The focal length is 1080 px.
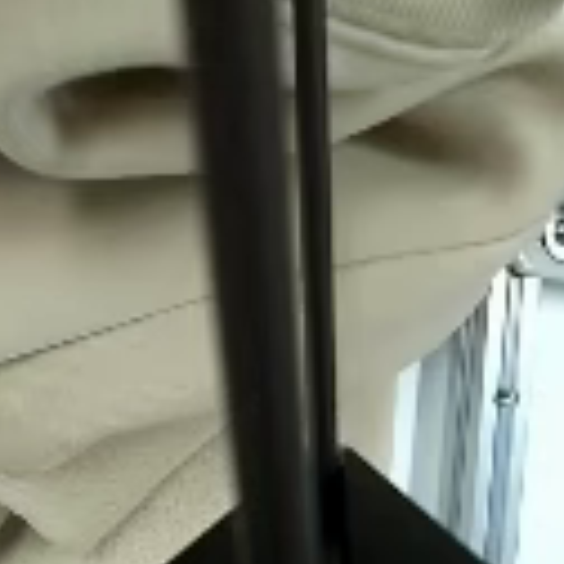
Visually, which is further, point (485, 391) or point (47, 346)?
point (485, 391)

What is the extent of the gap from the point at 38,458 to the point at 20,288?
47mm

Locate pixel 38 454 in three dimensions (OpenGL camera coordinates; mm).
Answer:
(-55, -39, -240)

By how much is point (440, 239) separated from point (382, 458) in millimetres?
111

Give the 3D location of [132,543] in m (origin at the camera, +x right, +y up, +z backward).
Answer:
(-0.041, -0.071, -0.290)

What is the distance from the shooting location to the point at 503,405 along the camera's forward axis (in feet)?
1.15

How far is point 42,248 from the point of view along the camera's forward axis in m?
0.21

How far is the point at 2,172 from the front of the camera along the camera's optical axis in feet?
0.71

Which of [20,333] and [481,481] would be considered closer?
[20,333]

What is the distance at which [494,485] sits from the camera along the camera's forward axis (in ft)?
1.14

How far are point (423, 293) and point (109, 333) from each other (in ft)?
0.23

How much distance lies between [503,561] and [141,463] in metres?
0.14

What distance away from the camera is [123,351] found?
23.2 cm

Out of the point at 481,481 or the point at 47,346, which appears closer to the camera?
the point at 47,346

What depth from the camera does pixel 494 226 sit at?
23.6 cm

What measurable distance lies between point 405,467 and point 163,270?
0.466 feet

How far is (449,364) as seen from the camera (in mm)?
342

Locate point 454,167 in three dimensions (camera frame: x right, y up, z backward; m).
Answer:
(0.037, 0.025, -0.232)

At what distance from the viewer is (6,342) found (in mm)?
219

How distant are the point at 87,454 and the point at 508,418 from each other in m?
0.15

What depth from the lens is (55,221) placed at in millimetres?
215
